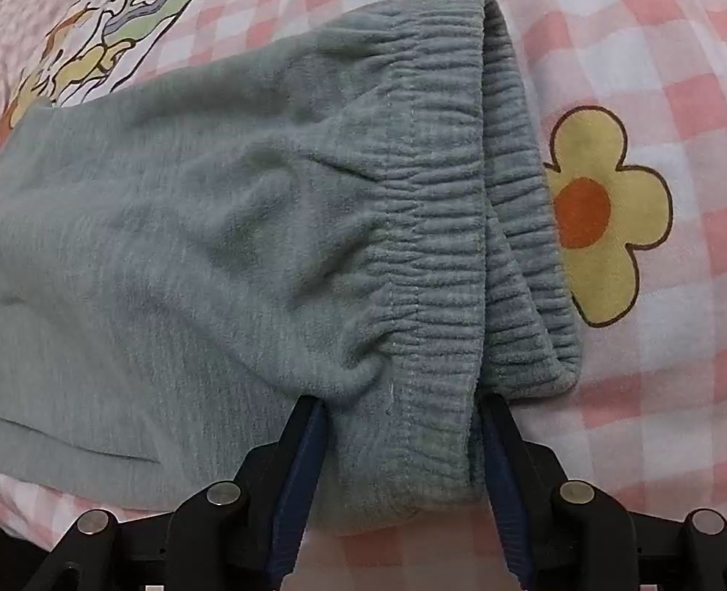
Operator: Tell me how far into the scene pixel (623, 122) sits, measured from the camera.
Robot: About 3.7 inches from the camera.
Operator: How far is pixel (194, 264) away from pixel (27, 441)?
Robot: Just about 6.6 inches.
Operator: checking depth order, pixel (478, 546) or pixel (126, 280) nearer the camera?
Robot: pixel (478, 546)
Operator: Find the depth of pixel (27, 441).
Robot: 7.2 inches or so.
Operator: Estimate depth: pixel (448, 484).
Robot: Its depth is about 3.9 inches.
Operator: Pixel (141, 312) is how far from the camera?
Robot: Roughly 5.2 inches.
Operator: How far away does pixel (194, 264) sit from the point where this was shot?
Robot: It's about 5.0 inches away.
